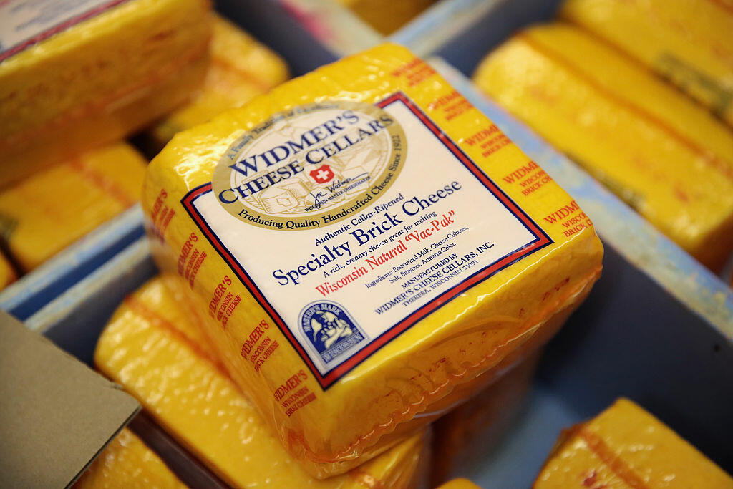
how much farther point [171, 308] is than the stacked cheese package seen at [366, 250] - 0.06 m
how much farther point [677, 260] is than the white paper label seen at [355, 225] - 0.05 m
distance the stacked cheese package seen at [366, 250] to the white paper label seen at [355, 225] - 0.01 m
